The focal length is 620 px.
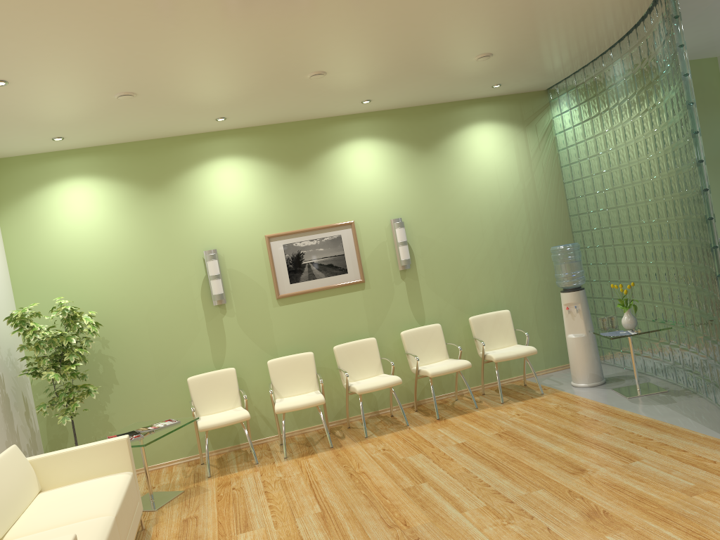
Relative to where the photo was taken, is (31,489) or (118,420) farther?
(118,420)

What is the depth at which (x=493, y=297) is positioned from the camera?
730 centimetres

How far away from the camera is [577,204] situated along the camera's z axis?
289 inches

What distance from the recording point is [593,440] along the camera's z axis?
4.97m

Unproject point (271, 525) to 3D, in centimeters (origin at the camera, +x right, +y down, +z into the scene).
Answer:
(-63, 182, 445)

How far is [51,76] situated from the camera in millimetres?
4241

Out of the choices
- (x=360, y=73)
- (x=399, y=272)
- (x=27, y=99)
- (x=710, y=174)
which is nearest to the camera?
(x=27, y=99)

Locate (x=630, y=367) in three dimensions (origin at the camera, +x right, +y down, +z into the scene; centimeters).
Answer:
(299, 108, 689)

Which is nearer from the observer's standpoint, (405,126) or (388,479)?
(388,479)

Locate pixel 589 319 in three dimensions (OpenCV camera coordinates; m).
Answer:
(2.41, 0.52, 6.55)

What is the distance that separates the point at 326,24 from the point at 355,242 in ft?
9.94

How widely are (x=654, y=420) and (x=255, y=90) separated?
4.38 m

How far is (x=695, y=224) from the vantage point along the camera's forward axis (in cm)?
492

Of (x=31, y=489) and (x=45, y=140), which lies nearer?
(x=31, y=489)

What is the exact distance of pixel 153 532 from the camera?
4.71m

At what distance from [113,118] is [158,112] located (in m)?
0.39

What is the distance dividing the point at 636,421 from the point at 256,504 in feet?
10.5

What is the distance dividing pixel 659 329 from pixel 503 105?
10.4 ft

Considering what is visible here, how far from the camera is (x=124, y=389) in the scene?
6.33 meters

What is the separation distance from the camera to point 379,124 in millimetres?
7024

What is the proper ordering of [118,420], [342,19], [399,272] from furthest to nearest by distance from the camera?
[399,272], [118,420], [342,19]

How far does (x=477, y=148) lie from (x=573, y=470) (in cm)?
403

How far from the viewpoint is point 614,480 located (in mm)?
4162
